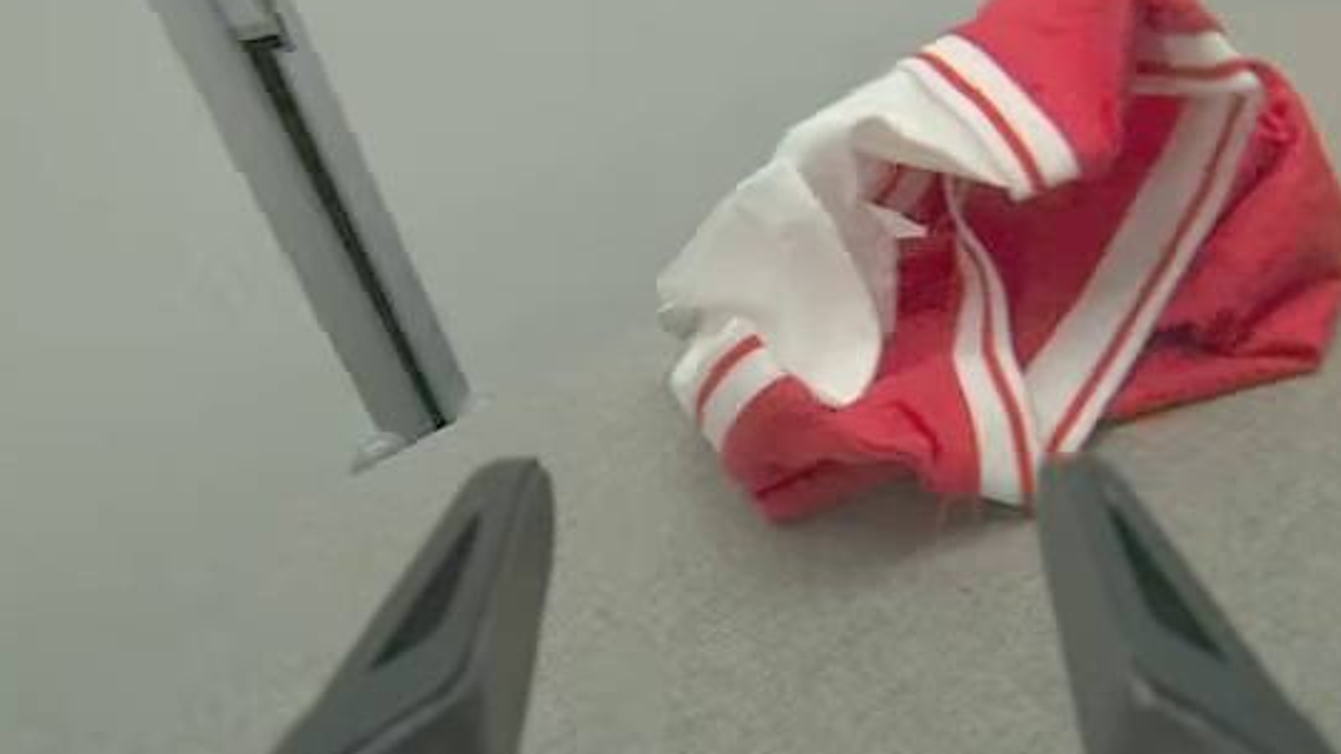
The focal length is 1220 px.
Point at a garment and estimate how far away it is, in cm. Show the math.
Location: (1022, 255)
Edges: (677, 399), (1301, 108)
Size in the image = sqrt((1301 - 677)^2 + (399 - 108)^2) = 689 px
Physical size: about 17.7 cm
Distance = focal length * physical size / size in the image = 1220 * 17.7 / 689 = 31.3 cm
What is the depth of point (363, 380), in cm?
73.1
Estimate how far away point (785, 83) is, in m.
0.802
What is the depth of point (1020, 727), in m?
0.240
